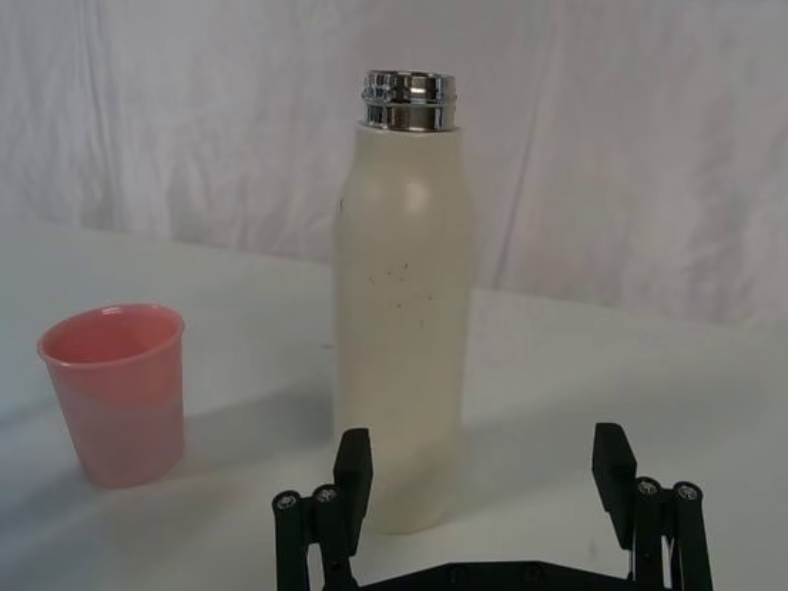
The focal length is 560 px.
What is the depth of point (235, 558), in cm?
27.0
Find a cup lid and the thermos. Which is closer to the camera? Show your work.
Cup lid: at (118, 393), depth: about 28.0 cm
Thermos: at (402, 323), depth: about 24.6 cm
Comparison: 24.6 < 28.0
Closer: thermos
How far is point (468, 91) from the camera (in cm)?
58.8
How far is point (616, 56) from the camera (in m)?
0.547
